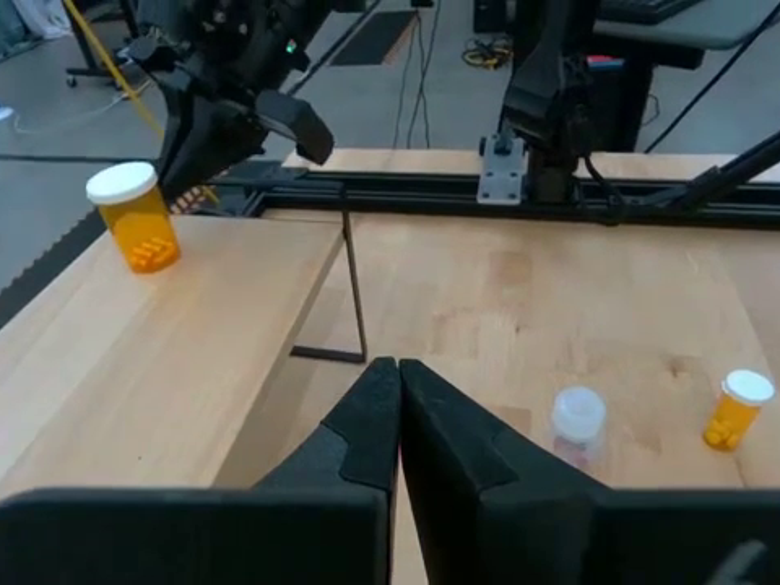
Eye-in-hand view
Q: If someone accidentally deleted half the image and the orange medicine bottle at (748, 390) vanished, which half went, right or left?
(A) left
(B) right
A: (B)
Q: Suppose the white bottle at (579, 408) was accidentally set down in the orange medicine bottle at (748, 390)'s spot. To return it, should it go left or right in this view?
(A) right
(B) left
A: (B)
